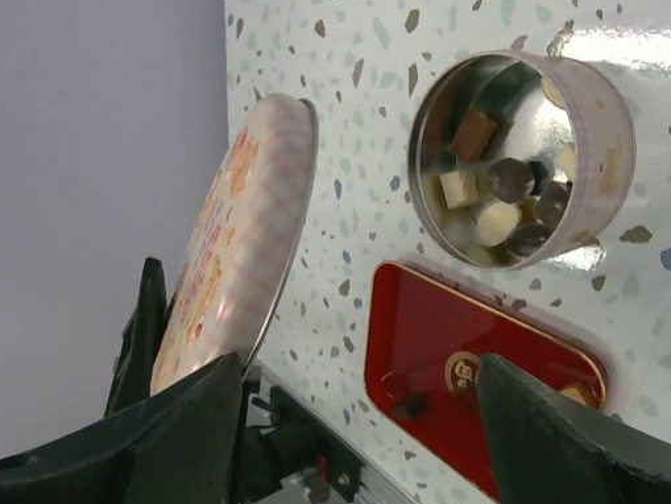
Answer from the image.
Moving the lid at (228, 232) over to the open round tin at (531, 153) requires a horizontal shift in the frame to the right.
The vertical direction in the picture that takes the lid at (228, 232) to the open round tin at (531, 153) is up.
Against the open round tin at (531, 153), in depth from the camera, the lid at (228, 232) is closer.
